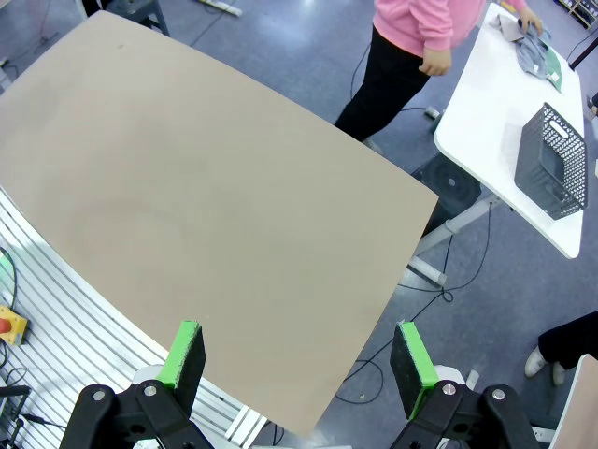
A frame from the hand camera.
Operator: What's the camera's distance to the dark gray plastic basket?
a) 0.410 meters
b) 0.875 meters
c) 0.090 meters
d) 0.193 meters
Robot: b) 0.875 meters
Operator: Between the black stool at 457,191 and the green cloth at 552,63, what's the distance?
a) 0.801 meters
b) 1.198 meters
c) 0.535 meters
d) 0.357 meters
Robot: a) 0.801 meters
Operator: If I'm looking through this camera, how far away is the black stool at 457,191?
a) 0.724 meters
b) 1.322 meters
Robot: b) 1.322 meters
